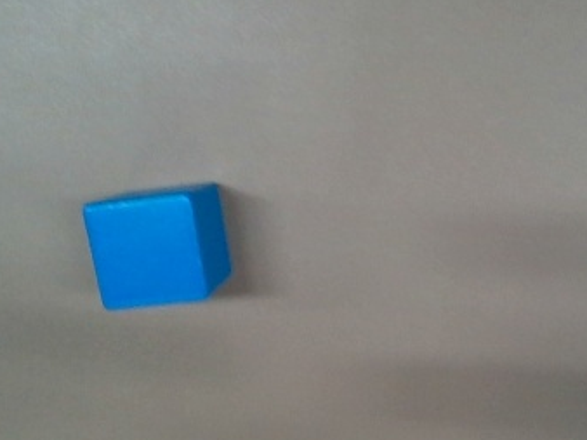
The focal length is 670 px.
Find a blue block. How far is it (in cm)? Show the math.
Position in the image: (158, 240)
Endpoints: (94, 259), (224, 237)
Span in pixels = sqrt((224 - 94)^2 + (259 - 237)^2) = 132 px
Physical span ≈ 5.9 cm
Depth = focal length * physical span / span in pixels = 670 * 5.9 / 132 = 29.9 cm
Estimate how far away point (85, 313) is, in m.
0.35
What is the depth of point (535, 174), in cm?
33.5
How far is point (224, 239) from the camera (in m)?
0.34
